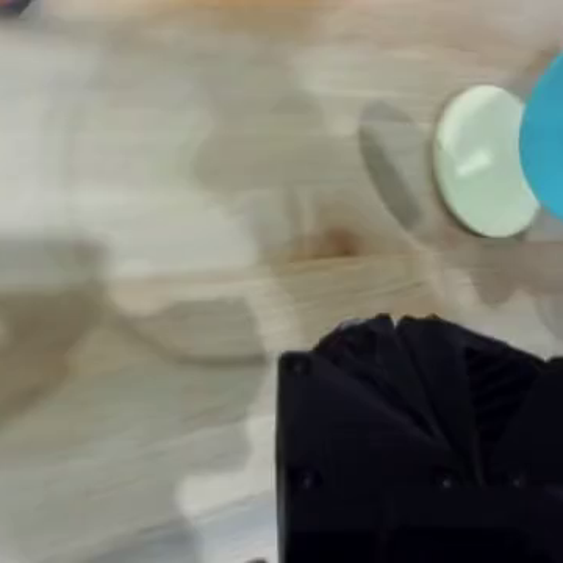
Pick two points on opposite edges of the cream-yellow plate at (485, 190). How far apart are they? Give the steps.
Physical size ~ 11.1 cm
Edge pixels: (471, 88), (494, 237)
Size in the image = sqrt((494 - 471)**2 + (237 - 88)**2) = 151 px
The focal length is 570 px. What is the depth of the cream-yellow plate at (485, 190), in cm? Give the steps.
Depth = focal length * physical size / size in the image = 570 * 11.1 / 151 = 41.9 cm
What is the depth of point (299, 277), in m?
0.360
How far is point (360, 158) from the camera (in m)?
0.383
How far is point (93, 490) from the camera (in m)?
0.302
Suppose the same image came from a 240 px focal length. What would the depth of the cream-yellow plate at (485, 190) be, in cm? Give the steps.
Depth = focal length * physical size / size in the image = 240 * 11.1 / 151 = 17.6 cm
